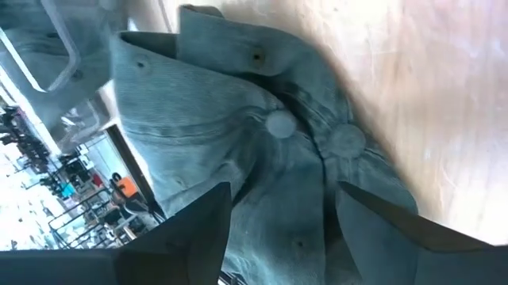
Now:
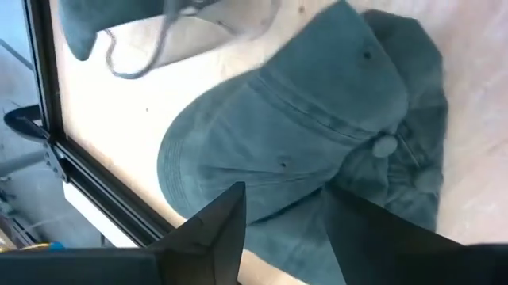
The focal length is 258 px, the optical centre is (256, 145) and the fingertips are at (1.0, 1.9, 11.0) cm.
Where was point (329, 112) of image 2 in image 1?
[152, 121]
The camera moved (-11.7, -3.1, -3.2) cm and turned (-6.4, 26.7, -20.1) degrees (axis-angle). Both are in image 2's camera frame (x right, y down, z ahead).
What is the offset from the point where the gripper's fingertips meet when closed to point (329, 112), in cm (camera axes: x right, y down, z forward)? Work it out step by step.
Same point in image 1: (152, 121)
Lens distortion: small
With the camera's turn undone = (152, 121) rotated by (6.4, -26.7, 20.1) degrees = (-10, 0)
Shift in x = -10 - 329 = -339 px
Pixels from centre = -10 - 256 = -266 px
Depth = (focal length * move right - pixels from centre * move ahead) / shift = (258 * (-11.7) - (-266) * (-3.2)) / (-339) = (-3018.6 - 851.2) / (-339) = -3869.8 / (-339) = 11.4 cm
Right of the camera = (x - centre x) * depth / focal length = (329 - 256) * 11.4 / 258 = 3.2 cm
Down from the camera = (y - centre y) * depth / focal length = (112 - 145) * 11.4 / 258 = -1.5 cm
From the fingertips = (right, down, depth) - fingertips = (3.2, -1.5, 11.4) - (1.0, 1.9, 11.0) = (2.2, -3.4, 0.4) cm
Would closing now pinch that exact spot? no
